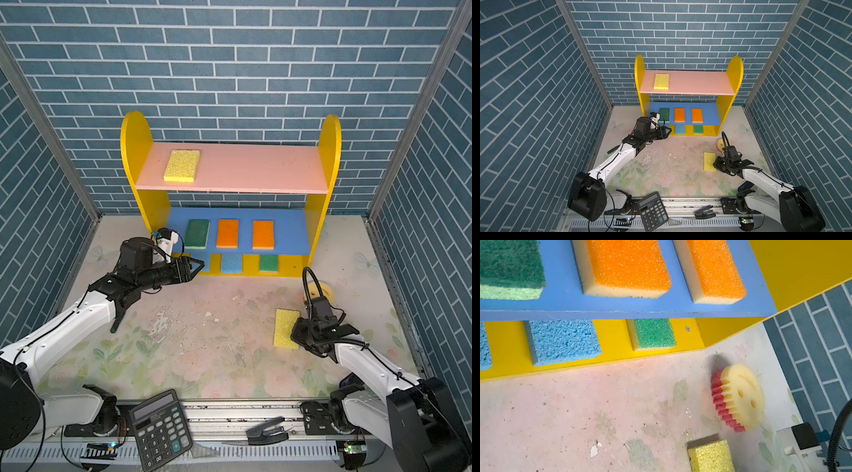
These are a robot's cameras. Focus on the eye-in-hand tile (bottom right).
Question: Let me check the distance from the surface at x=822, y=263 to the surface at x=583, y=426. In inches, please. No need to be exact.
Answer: Close to 14 in.

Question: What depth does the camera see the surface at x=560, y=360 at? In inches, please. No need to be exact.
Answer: The depth is 11 in.

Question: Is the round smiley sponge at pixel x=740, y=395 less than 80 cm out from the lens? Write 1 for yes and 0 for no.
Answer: 1

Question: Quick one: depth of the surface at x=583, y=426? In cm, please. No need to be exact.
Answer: 31 cm or so.

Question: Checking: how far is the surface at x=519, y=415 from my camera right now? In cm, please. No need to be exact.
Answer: It's 26 cm away.

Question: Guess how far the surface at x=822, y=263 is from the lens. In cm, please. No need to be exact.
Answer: About 36 cm from the camera.

